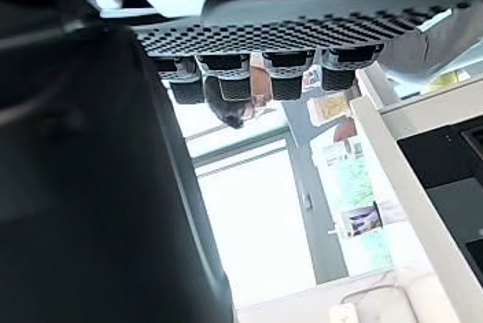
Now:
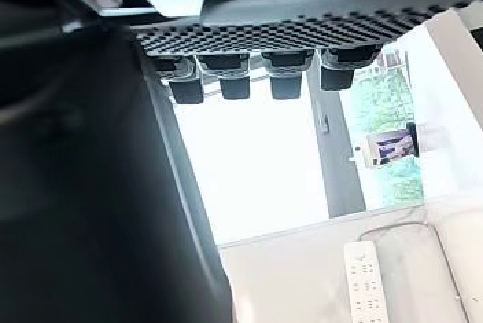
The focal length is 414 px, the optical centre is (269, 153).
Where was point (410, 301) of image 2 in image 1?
out of view
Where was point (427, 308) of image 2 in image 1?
out of view
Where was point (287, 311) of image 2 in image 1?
out of view
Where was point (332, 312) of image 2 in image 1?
out of view
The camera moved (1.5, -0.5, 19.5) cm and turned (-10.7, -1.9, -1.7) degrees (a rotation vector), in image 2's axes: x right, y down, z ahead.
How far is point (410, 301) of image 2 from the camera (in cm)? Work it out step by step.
In image 1: out of view, so can't triangulate
Depth ≈ 85.2 cm
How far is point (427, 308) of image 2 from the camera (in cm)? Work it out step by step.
In image 1: out of view, so can't triangulate
Depth ≈ 83.4 cm
